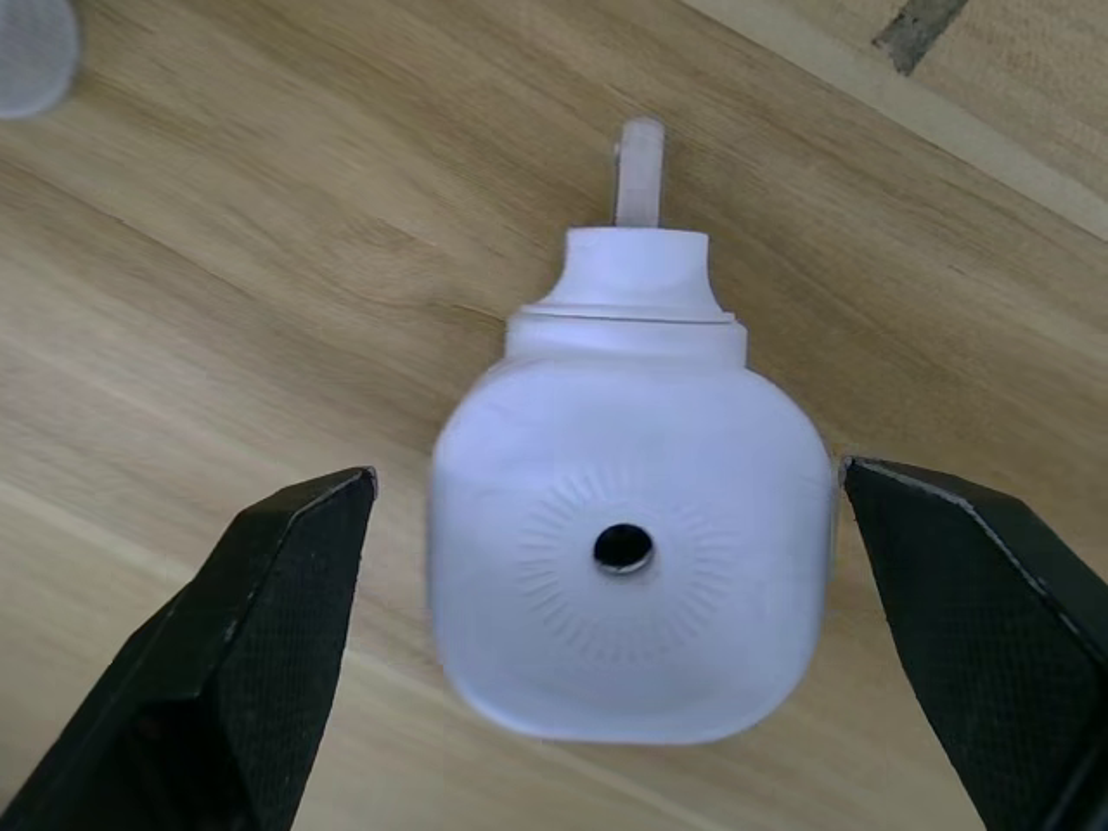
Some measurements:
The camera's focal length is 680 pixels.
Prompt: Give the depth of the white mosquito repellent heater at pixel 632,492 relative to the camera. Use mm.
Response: 85

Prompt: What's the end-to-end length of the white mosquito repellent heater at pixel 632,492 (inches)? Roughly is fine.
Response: 4

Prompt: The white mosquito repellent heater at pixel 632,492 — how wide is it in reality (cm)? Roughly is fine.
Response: 5

